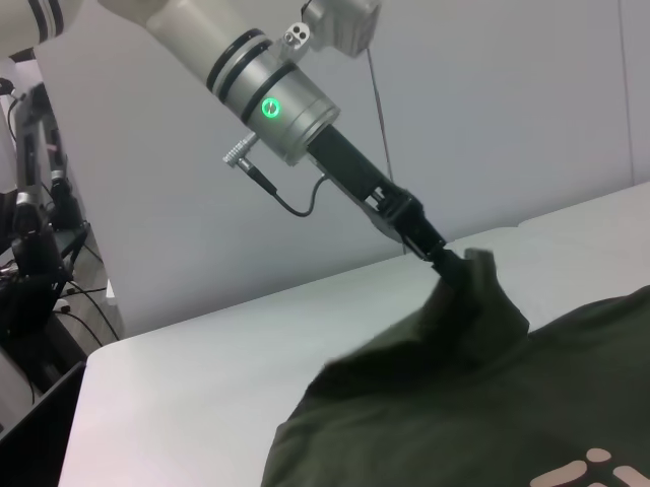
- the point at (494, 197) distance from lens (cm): 90
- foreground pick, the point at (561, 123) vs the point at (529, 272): point at (529, 272)
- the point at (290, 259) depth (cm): 84
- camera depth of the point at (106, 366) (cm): 71
